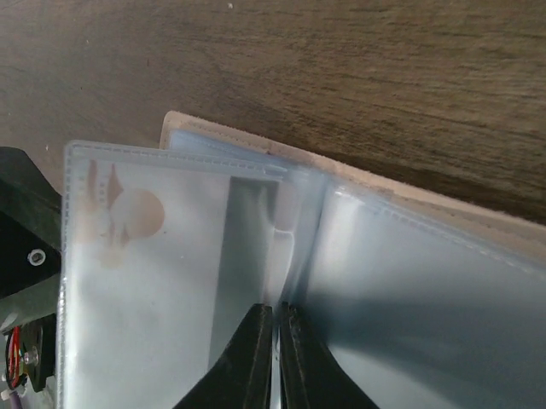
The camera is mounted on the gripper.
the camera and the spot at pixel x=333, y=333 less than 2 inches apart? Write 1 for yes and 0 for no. 0
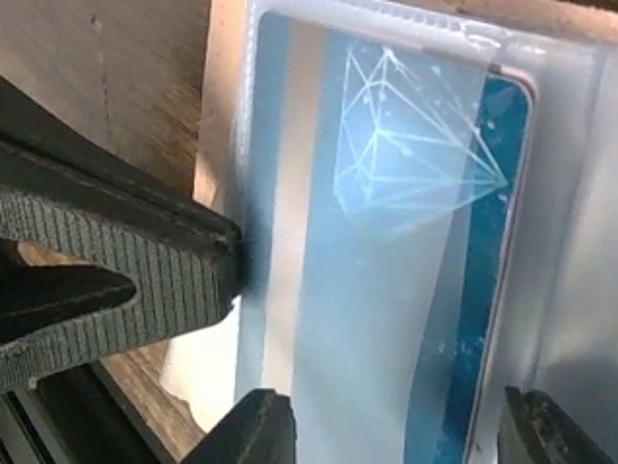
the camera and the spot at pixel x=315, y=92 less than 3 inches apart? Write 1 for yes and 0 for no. 0
